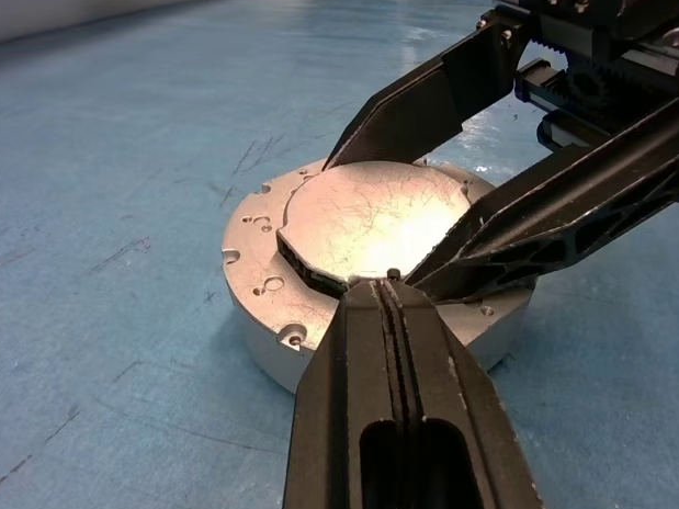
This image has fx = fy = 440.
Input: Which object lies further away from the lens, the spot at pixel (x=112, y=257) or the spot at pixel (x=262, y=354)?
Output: The spot at pixel (x=112, y=257).
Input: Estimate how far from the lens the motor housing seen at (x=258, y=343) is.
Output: Around 4.5in.
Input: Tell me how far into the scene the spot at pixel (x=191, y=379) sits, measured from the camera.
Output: Around 5.1in.
